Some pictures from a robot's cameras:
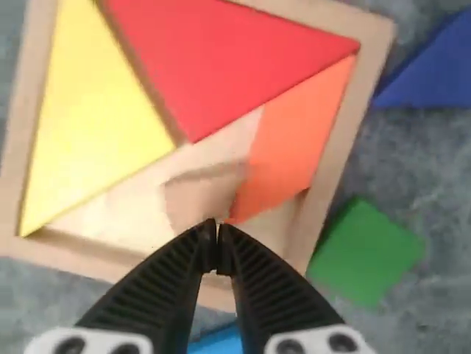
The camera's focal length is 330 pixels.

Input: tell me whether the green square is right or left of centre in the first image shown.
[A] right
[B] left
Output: A
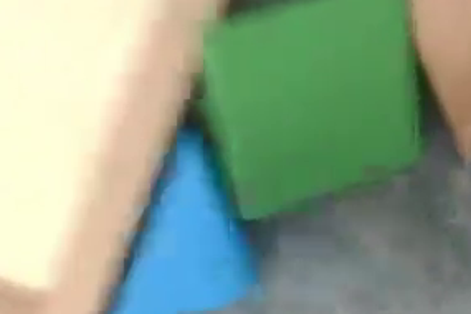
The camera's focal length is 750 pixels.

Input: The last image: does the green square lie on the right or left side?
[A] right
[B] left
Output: A
